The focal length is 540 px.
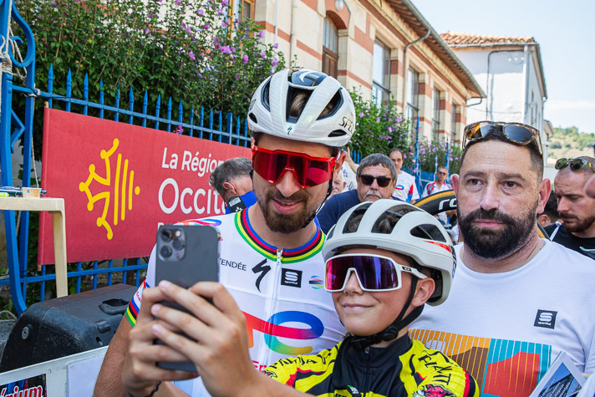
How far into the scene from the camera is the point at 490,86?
36439 mm

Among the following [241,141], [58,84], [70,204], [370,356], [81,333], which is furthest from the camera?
[241,141]

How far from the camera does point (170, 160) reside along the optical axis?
555 centimetres

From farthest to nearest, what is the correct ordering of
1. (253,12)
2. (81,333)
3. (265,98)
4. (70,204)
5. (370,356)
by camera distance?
(253,12) → (70,204) → (81,333) → (265,98) → (370,356)

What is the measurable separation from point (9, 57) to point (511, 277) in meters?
3.95

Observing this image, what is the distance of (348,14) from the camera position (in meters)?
15.8

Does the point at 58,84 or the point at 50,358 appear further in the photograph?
the point at 58,84

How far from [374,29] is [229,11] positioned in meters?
11.0

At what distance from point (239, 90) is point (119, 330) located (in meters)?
5.51

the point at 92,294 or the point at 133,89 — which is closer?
the point at 92,294

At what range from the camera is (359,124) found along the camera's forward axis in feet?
39.4

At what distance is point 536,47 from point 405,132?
84.4 feet

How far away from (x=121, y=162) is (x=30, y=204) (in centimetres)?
145

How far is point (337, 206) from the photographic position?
211 inches

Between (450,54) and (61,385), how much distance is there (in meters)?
24.3

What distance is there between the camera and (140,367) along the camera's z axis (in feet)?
3.22

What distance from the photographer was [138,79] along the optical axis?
5850mm

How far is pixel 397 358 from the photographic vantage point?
177cm

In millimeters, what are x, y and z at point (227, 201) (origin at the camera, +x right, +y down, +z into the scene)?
(-576, 27, 4424)

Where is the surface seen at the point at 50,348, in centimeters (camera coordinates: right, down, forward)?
(-131, 79, 278)

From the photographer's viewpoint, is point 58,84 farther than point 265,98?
Yes

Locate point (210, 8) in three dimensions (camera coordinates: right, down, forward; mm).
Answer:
(-1158, -2513, 7065)

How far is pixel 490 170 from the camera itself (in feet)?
7.95
